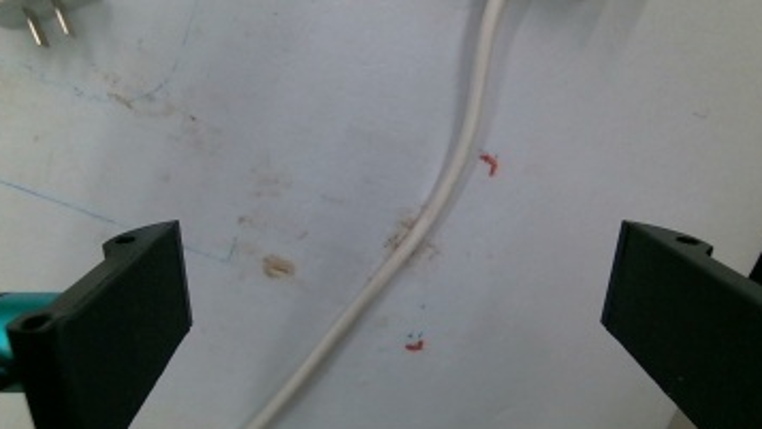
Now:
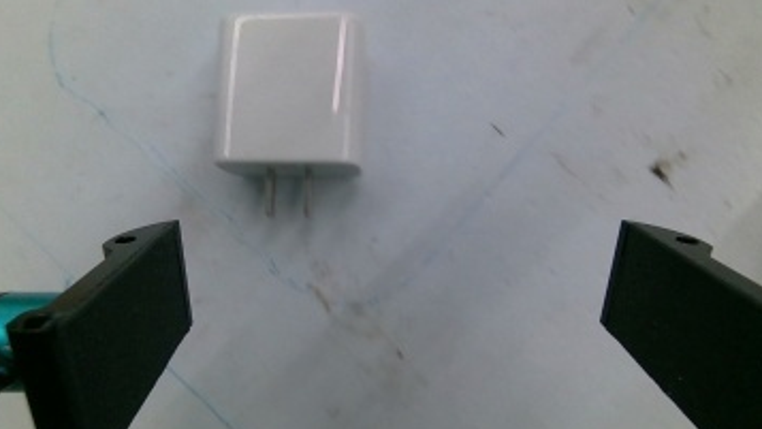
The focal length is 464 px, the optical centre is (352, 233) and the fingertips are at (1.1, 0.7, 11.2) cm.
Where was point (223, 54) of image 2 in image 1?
out of view
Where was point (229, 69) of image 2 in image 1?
out of view
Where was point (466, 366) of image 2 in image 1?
[241, 107]
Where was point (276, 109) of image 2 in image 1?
out of view
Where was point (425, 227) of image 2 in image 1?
[172, 16]
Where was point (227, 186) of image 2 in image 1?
[12, 41]
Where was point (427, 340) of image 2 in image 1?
[208, 100]
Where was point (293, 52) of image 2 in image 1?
out of view
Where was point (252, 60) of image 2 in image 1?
out of view
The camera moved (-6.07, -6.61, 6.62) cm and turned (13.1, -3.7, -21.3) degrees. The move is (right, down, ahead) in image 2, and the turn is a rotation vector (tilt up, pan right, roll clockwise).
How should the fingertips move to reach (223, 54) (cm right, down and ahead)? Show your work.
Match in image 1: out of view, so can't triangulate
Depth by eye ≈ 14.5 cm
Right of the camera = (x - centre x) · depth / focal length = (223 - 352) · 14.5 / 464 = -4.0 cm
Down from the camera = (y - centre y) · depth / focal length = (54 - 233) · 14.5 / 464 = -5.6 cm
Offset = (right, down, depth) - fingertips = (-4.0, -5.6, 14.5) - (1.1, 0.7, 11.2) = (-5.1, -6.3, 3.3) cm
Would closing now pinch that exact spot? no
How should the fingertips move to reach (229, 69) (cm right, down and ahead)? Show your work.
Match in image 1: out of view, so can't triangulate
Depth by eye ≈ 14.3 cm
Right of the camera = (x - centre x) · depth / focal length = (229 - 352) · 14.3 / 464 = -3.8 cm
Down from the camera = (y - centre y) · depth / focal length = (69 - 233) · 14.3 / 464 = -5.1 cm
Offset = (right, down, depth) - fingertips = (-3.8, -5.1, 14.3) - (1.1, 0.7, 11.2) = (-4.9, -5.8, 3.1) cm
Would closing now pinch that exact spot? no
